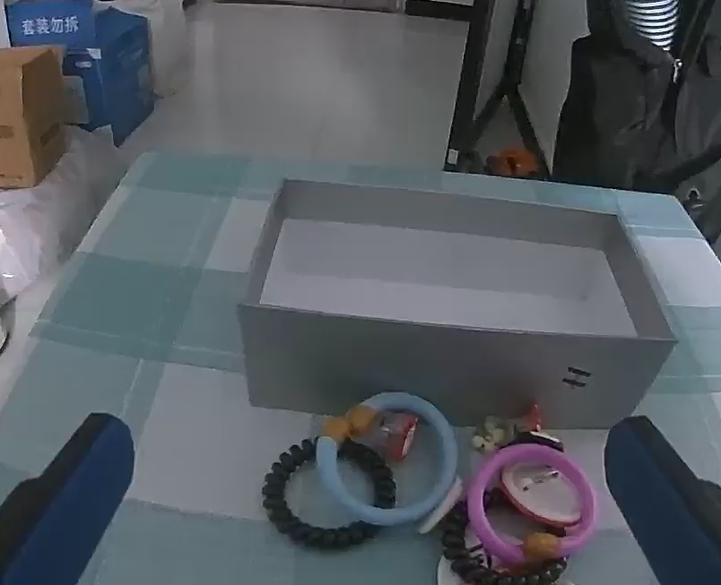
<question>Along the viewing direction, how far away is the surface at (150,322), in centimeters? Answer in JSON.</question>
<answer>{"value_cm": 27.4}</answer>
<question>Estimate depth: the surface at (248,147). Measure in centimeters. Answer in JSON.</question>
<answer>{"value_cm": 125.5}</answer>
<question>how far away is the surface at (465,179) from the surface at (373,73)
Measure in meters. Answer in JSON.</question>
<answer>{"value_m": 1.402}</answer>
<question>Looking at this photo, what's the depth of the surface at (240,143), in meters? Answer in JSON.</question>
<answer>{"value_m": 1.260}</answer>
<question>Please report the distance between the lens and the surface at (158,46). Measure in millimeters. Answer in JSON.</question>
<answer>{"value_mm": 1308}</answer>
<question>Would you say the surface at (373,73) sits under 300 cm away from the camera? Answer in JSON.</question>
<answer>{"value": true}</answer>
